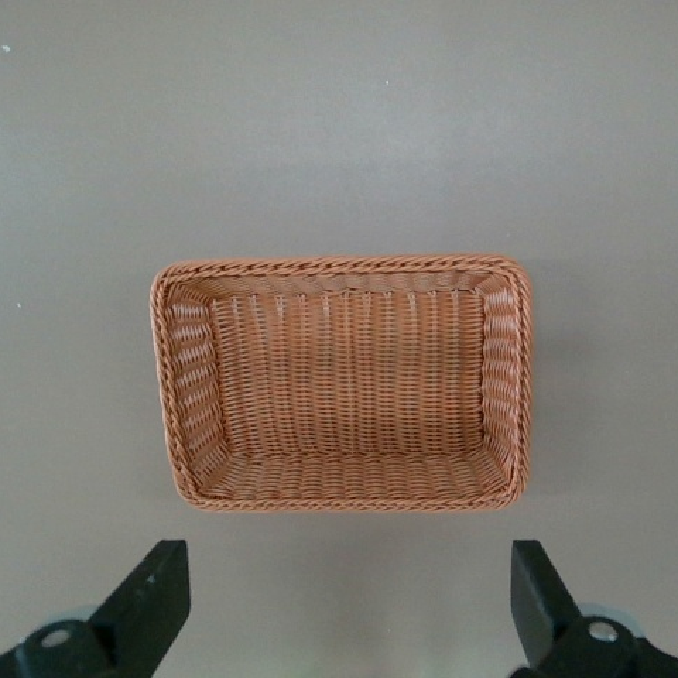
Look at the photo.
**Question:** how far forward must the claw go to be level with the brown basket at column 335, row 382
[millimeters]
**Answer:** 395

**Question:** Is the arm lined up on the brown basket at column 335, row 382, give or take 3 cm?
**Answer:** no

